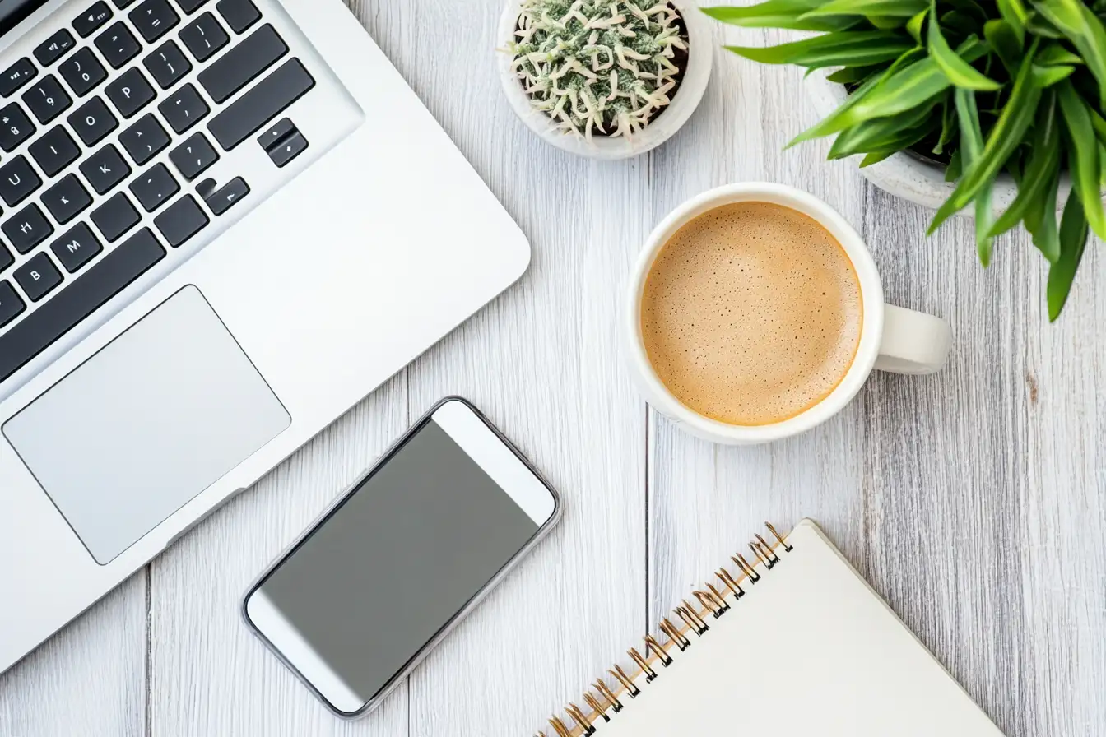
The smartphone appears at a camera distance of 22.9 inches.
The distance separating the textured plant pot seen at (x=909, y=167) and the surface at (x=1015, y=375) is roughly 5.8 inches.
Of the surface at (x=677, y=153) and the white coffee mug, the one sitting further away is the surface at (x=677, y=153).
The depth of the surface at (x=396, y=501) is 22.9 inches.
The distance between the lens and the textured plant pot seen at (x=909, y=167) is 18.9 inches.
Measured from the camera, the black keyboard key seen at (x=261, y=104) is 21.6 inches away.
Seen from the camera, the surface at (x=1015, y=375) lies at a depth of 23.0 inches.
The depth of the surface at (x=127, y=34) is 21.5 inches.
